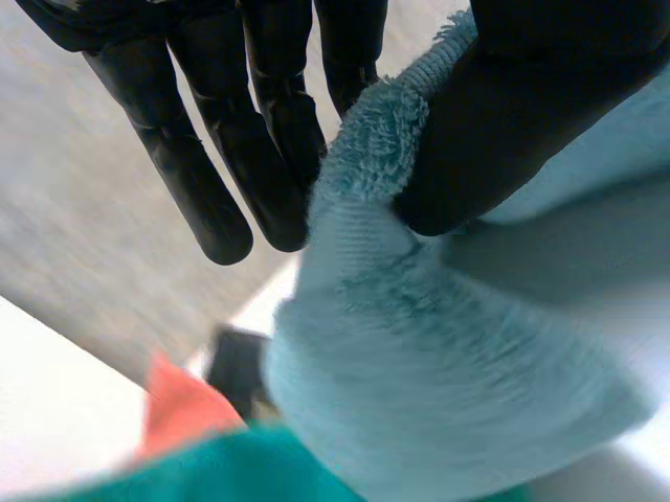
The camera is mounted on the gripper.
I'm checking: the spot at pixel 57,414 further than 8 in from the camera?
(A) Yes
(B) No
(A)
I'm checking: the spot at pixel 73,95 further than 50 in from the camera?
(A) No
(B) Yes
(A)
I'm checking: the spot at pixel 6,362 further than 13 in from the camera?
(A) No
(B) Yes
(B)
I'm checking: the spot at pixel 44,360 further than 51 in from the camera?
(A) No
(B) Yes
(A)
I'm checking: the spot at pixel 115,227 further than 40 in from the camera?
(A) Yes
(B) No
(B)
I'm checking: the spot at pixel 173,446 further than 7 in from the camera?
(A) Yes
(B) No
(A)
